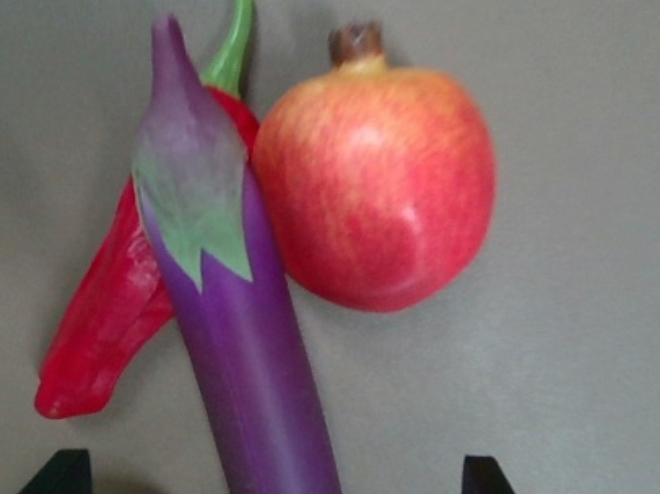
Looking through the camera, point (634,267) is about 249mm away.
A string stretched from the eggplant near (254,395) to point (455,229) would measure 76mm.
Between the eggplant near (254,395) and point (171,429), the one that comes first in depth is the eggplant near (254,395).
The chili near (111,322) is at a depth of 209mm.
